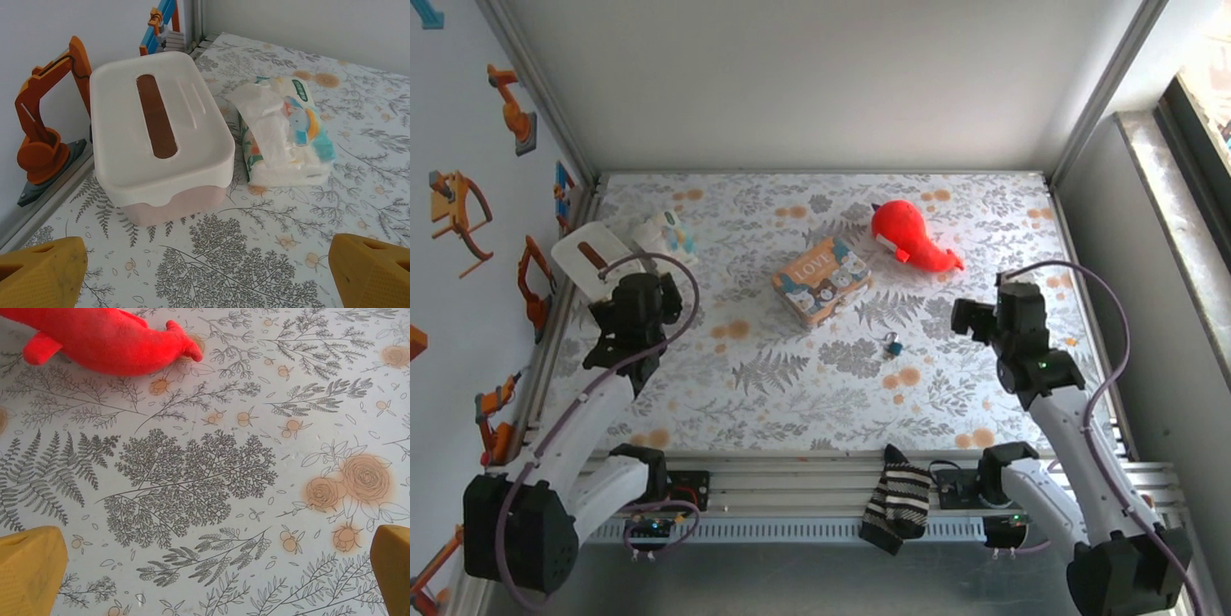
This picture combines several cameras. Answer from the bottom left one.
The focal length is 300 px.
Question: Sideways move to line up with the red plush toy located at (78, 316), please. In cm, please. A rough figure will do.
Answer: 12 left

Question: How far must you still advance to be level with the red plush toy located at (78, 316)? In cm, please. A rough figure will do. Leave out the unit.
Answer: 22

